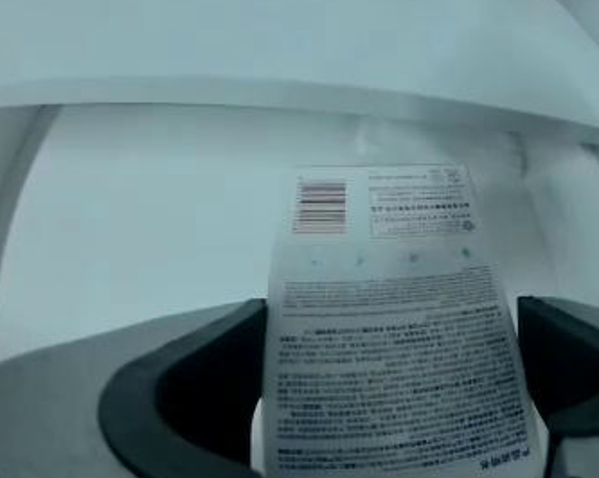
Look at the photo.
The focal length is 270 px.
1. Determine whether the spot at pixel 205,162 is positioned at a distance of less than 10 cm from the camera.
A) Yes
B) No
B)
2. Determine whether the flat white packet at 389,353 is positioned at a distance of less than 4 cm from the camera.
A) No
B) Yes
A)
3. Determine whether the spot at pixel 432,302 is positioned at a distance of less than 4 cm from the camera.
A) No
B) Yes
A)
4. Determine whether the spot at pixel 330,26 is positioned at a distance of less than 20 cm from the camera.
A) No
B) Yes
B)
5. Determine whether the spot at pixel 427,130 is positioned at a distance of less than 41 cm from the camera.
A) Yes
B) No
A)
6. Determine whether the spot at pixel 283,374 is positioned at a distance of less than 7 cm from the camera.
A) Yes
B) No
B)
